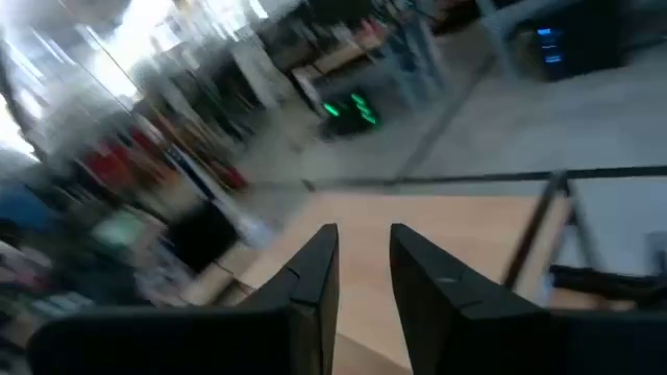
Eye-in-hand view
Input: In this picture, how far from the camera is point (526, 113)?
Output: Around 80.5 in.
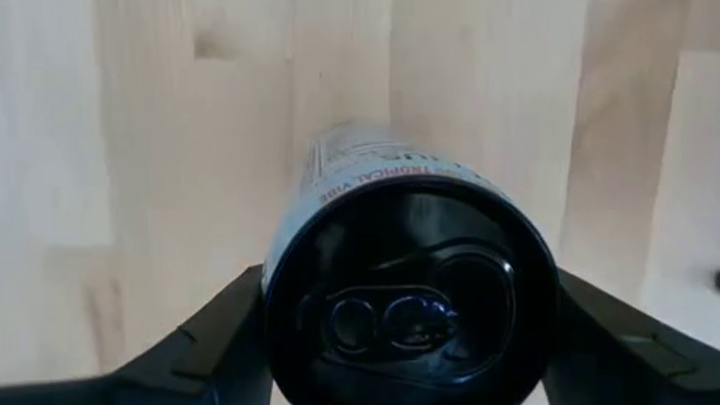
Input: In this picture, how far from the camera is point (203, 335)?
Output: Around 2.9 in.
